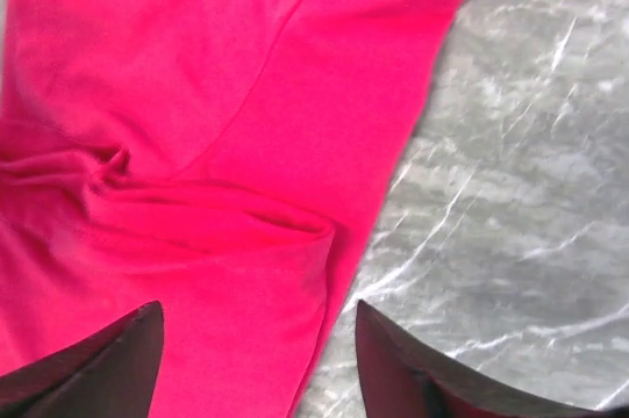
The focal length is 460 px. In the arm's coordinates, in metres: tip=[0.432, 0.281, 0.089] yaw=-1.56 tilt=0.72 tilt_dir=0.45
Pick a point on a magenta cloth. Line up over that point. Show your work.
Magenta cloth: pixel (192, 143)
Spot straight below the gripper: (307, 269)
Error right in the image ~ -0.054 m
Error up in the image ~ 0.054 m
Image right, in the arm's axes = (cos(yaw), sin(yaw)) = (cos(-1.56), sin(-1.56)) = (0.011, -1.000)
Image up, in the arm's axes = (-sin(yaw), cos(yaw)) = (1.000, 0.011)
Move = error right * image right + error up * image up = -0.054 * (0.011, -1.000) + 0.054 * (1.000, 0.011) = (0.053, 0.055) m
Goal = tip + move = (0.432, 0.281) + (0.053, 0.055) = (0.485, 0.336) m
Length of the move = sqrt(0.053**2 + 0.055**2) = 0.076 m
Lined up to begin with (within 0.02 m)? 0.076 >= 0.02, so no
